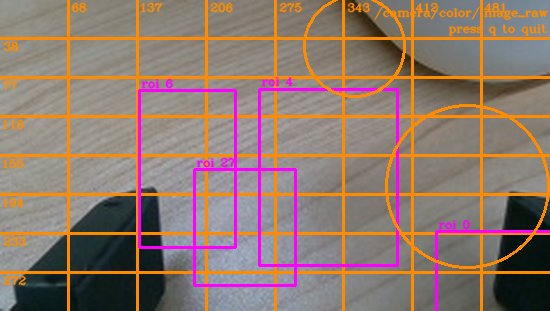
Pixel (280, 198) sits 4.5 in from the camera.
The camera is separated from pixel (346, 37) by 5.6 in.
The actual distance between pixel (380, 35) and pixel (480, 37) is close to 1.4 in.
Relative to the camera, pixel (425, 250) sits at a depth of 4.3 in.
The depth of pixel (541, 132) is 5.0 in.
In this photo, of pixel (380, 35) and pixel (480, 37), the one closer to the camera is pixel (480, 37).
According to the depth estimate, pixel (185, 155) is 4.8 in from the camera.
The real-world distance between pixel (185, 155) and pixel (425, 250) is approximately 2.4 in.
